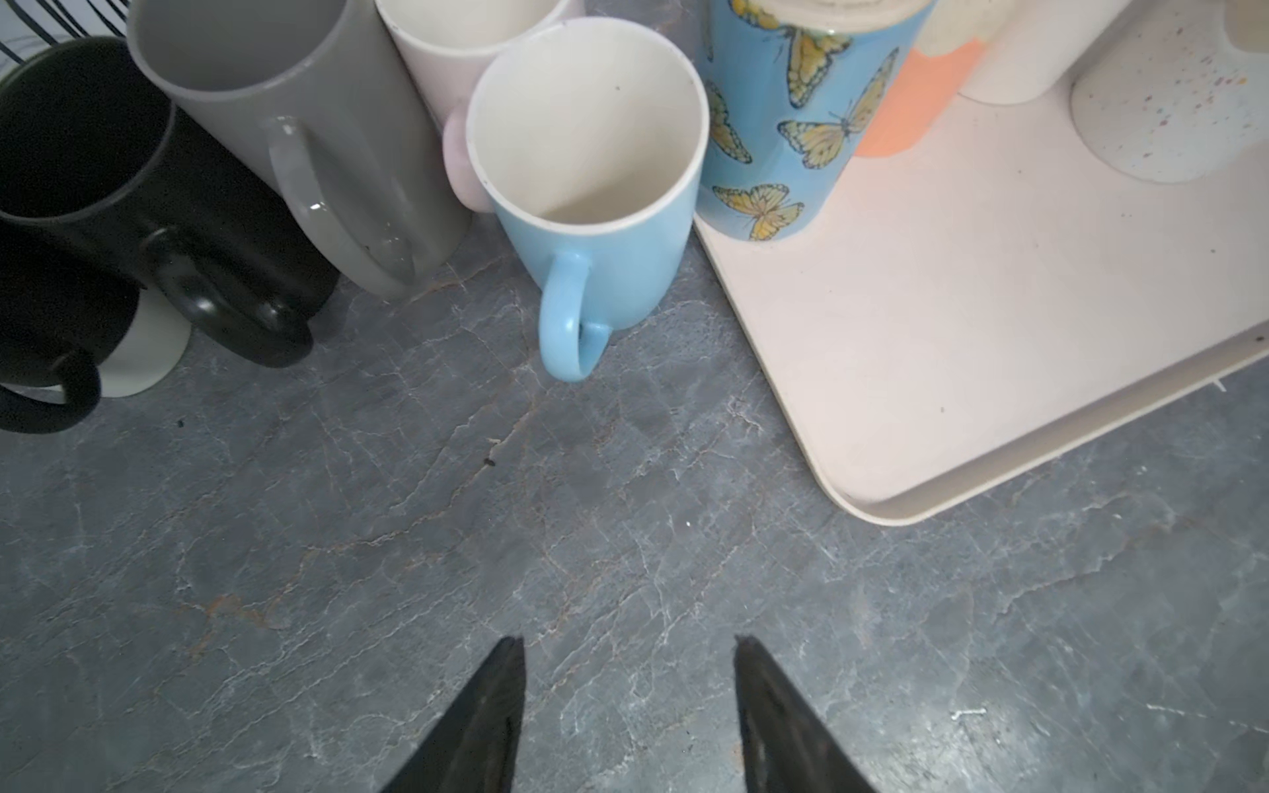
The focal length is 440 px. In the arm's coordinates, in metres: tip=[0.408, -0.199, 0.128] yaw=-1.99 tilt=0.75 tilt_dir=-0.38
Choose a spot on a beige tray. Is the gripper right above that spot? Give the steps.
Beige tray: at (1006, 295)
Going straight down, the gripper lands at: (634, 595)
Offset right in the image: about 0.201 m
Offset up in the image: about 0.142 m
Image right, in the arm's axes = (cos(yaw), sin(yaw)) = (cos(-1.99), sin(-1.99)) = (-0.407, -0.913)
Image up, in the arm's axes = (-sin(yaw), cos(yaw)) = (0.913, -0.407)
Move = offset right * image right + offset up * image up = 0.201 * (-0.407, -0.913) + 0.142 * (0.913, -0.407) = (0.048, -0.241) m
New position = tip + move = (0.408, -0.199) + (0.048, -0.241) = (0.456, -0.440) m
Length of the move = sqrt(0.048^2 + (-0.241)^2) = 0.246 m
Lined up (within 0.02 m)? 0.246 >= 0.02, so no
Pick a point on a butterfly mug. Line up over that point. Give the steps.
Butterfly mug: at (795, 84)
Going straight down, the gripper lands at: (634, 595)
Offset right in the image: about 0.061 m
Offset up in the image: about 0.175 m
Image right, in the arm's axes = (cos(yaw), sin(yaw)) = (cos(-1.99), sin(-1.99)) = (-0.407, -0.913)
Image up, in the arm's axes = (-sin(yaw), cos(yaw)) = (0.913, -0.407)
Move = offset right * image right + offset up * image up = 0.061 * (-0.407, -0.913) + 0.175 * (0.913, -0.407) = (0.135, -0.127) m
New position = tip + move = (0.408, -0.199) + (0.135, -0.127) = (0.543, -0.326) m
Length of the move = sqrt(0.135^2 + (-0.127)^2) = 0.185 m
Already lined up (within 0.02 m)? 0.185 >= 0.02, so no
